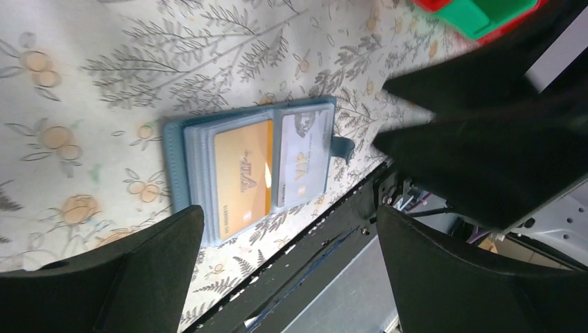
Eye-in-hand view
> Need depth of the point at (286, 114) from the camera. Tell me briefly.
From where the picture was taken, the point at (286, 114) is about 23.5 centimeters away.
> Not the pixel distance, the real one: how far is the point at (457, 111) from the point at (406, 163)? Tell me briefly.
The distance of the point at (457, 111) from the point at (406, 163) is about 8.3 centimeters.
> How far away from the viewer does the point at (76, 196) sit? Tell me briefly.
The point at (76, 196) appears at a camera distance of 16.8 centimeters.
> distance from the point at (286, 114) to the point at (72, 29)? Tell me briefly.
Straight-line distance, the point at (286, 114) to the point at (72, 29): 13.9 centimeters.
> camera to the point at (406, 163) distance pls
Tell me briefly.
The camera is separated from the point at (406, 163) by 17.0 centimeters.
